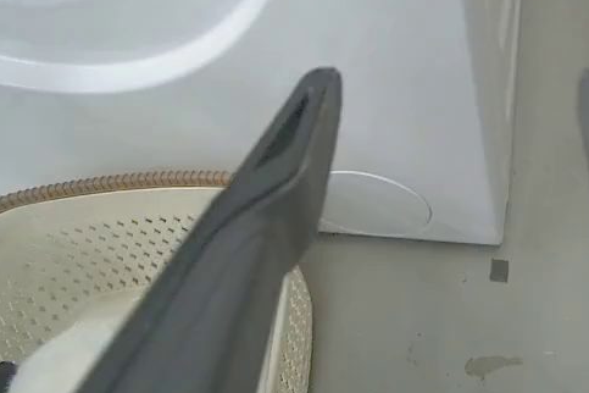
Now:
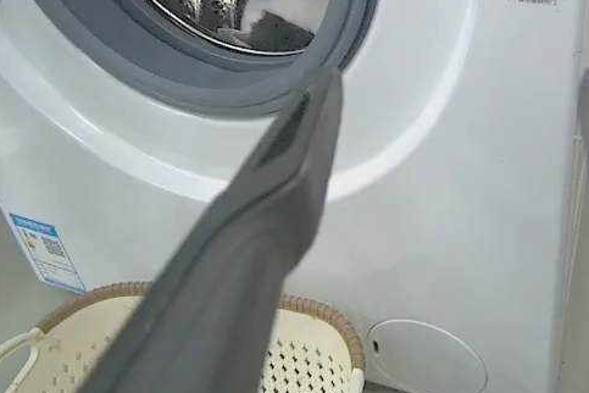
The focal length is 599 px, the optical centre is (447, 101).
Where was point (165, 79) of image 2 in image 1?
out of view
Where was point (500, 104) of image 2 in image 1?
out of view
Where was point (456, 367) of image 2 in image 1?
[397, 210]
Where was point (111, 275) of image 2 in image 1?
[13, 184]
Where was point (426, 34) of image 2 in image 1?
out of view
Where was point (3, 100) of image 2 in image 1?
out of view
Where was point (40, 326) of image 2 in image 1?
out of view
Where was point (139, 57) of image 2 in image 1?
out of view
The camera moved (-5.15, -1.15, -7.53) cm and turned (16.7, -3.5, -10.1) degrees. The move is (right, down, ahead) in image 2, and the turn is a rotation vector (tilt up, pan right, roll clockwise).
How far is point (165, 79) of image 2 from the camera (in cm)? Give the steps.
In image 1: out of view, so can't triangulate
Depth by eye ~ 52.1 cm
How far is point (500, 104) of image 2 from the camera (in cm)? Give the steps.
In image 1: out of view, so can't triangulate
Depth by eye ~ 40.0 cm
